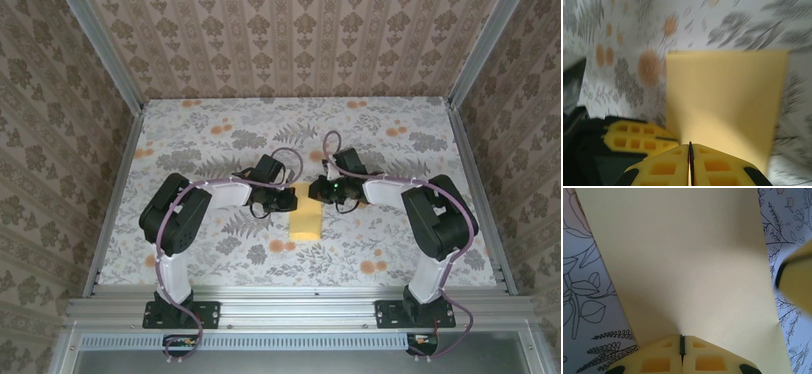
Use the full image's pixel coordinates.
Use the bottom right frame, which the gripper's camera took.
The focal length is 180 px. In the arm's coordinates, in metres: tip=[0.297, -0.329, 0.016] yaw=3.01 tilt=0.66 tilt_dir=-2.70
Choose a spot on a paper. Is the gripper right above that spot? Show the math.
Paper: at (676, 249)
Spot straight below the gripper: (679, 343)
Offset right in the image ≈ -0.001 m
Offset up in the image ≈ 0.048 m
Image right, in the arm's axes = (cos(yaw), sin(yaw)) = (cos(3.01), sin(3.01)) = (-0.991, 0.131)
Image up, in the arm's axes = (-sin(yaw), cos(yaw)) = (-0.131, -0.991)
Move = offset right × image right + offset up × image up = -0.001 × (-0.991, 0.131) + 0.048 × (-0.131, -0.991) = (-0.005, -0.048) m
New position = tip + move = (0.297, -0.329) + (-0.005, -0.048) = (0.292, -0.377) m
Length of the move = √((-0.005)² + (-0.048)²) = 0.048 m
Lined up (within 0.02 m)? 0.048 ≥ 0.02, so no
